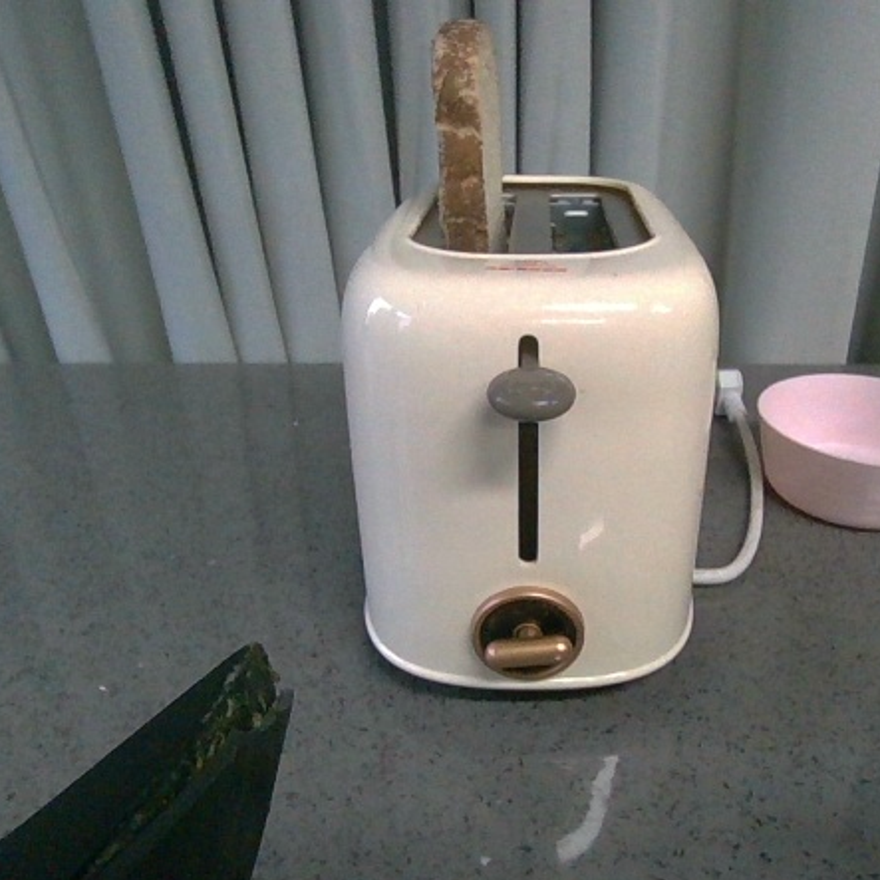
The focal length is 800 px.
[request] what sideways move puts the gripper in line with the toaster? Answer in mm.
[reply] 7 left
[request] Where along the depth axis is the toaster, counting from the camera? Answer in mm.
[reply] 217
